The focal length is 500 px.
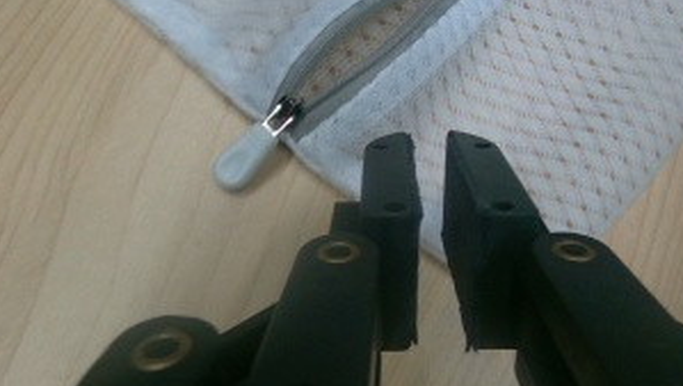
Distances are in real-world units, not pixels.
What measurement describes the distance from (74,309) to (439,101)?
0.109 meters

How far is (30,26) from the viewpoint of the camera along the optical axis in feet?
0.499

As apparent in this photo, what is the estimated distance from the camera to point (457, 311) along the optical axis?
127 millimetres

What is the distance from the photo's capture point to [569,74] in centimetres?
14.7

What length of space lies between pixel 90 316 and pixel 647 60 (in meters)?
0.175

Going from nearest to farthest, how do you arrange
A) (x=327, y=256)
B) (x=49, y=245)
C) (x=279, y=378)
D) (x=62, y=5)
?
(x=279, y=378), (x=327, y=256), (x=49, y=245), (x=62, y=5)

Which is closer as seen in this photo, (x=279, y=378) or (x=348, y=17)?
(x=279, y=378)

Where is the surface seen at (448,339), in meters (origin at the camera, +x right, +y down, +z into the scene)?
(0.028, 0.038, 0.125)

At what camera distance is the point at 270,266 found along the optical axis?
13.1 centimetres

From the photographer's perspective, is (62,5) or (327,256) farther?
(62,5)

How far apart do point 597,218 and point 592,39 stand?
59mm

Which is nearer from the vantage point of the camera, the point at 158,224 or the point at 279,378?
the point at 279,378

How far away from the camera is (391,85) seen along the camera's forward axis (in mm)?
139

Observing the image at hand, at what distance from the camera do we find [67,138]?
14.2 centimetres

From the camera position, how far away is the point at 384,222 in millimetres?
79

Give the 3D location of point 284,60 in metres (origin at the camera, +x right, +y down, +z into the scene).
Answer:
(-0.015, -0.037, 0.139)

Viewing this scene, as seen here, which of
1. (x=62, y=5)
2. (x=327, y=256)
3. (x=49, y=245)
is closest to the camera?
(x=327, y=256)

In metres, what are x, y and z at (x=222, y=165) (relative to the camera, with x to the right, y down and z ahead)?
(-0.031, -0.007, 0.137)

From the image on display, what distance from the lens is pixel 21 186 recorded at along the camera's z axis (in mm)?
138

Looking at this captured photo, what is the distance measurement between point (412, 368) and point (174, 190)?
0.078 metres

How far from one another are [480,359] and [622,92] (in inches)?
3.63

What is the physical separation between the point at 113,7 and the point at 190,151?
5.3 centimetres

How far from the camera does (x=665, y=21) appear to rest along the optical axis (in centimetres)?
15.2
